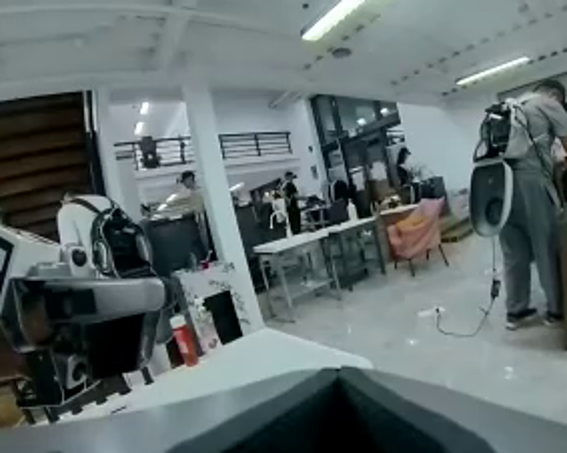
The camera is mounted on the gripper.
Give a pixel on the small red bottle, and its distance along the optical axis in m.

(x=181, y=341), 1.19 m

